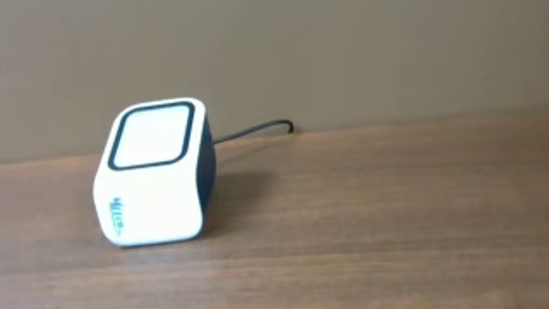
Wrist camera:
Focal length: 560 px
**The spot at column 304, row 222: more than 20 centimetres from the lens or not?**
yes

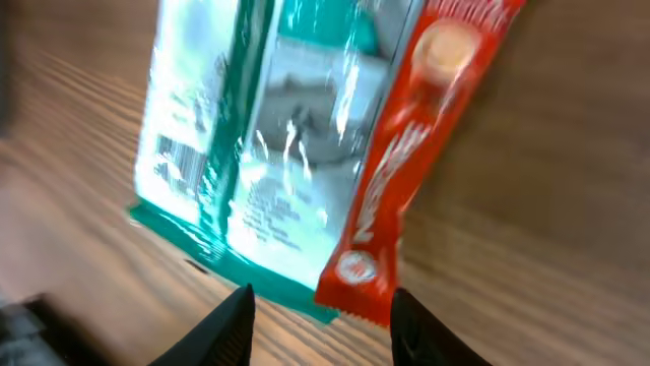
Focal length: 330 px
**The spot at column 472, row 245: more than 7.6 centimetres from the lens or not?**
yes

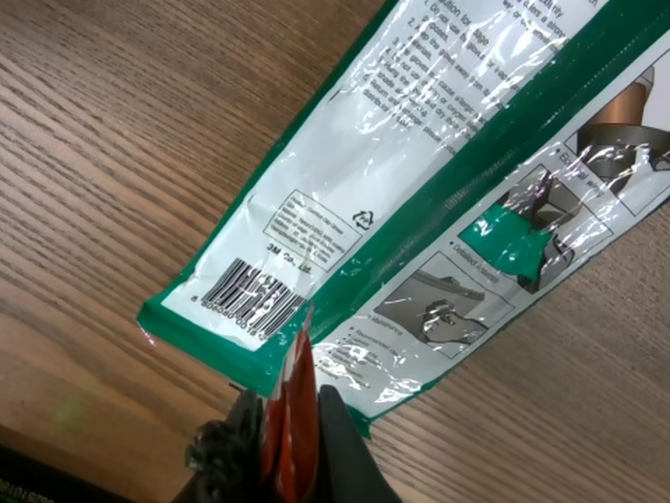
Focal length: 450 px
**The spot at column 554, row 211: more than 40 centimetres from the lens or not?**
no

